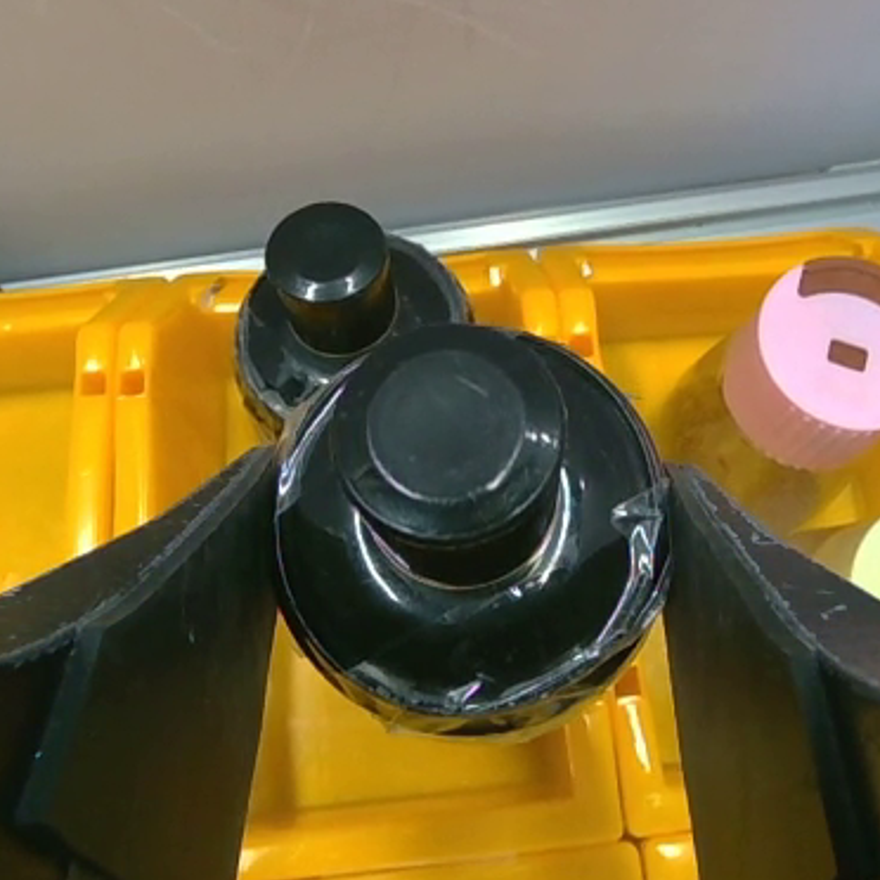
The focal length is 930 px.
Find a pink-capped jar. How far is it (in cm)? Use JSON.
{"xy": [836, 363], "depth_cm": 22.2}
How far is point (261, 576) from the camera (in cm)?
12.5
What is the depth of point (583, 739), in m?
0.22
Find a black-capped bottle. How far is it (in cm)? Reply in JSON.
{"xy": [471, 542], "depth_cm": 11.0}
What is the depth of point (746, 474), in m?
0.26
